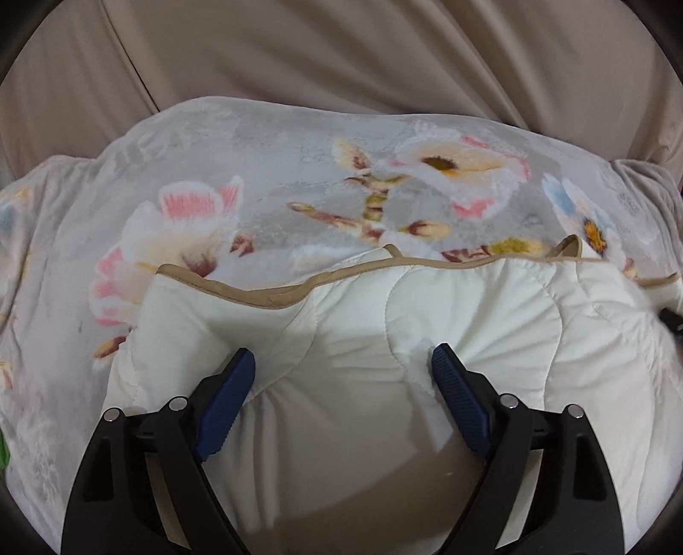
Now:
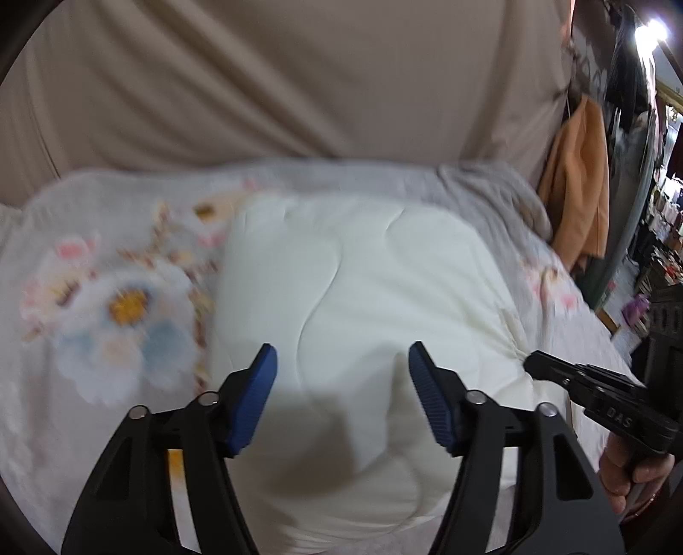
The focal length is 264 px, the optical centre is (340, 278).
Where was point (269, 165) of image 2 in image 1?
[481, 124]
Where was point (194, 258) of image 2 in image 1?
[452, 232]
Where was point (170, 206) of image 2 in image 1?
[364, 151]
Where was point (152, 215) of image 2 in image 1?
[337, 160]
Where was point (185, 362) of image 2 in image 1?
hidden
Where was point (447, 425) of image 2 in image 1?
on the gripper
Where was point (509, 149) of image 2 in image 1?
[669, 157]
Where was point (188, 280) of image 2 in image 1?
hidden
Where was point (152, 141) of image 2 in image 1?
[325, 63]
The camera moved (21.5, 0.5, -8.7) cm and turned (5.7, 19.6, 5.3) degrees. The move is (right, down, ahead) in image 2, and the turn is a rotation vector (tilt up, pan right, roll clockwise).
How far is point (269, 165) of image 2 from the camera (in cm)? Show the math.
Match in image 1: (481, 124)
Lens distortion: too large to triangulate
Estimated depth ≈ 47.3 cm
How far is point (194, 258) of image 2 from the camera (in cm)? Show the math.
Match in image 1: (452, 232)
Lens distortion: too large to triangulate
Estimated depth ≈ 31.9 cm
